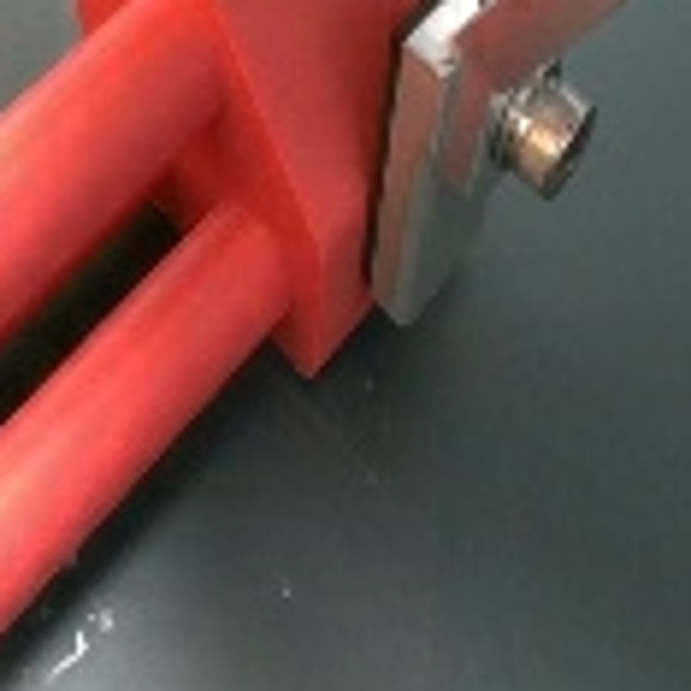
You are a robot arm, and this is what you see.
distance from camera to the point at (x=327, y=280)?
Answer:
13.6 cm
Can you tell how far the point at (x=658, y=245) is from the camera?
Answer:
16.8 cm
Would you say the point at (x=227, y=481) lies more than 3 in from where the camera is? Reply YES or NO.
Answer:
YES
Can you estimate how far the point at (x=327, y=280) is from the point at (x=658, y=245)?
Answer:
6.5 cm
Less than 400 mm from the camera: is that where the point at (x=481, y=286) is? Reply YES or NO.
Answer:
YES
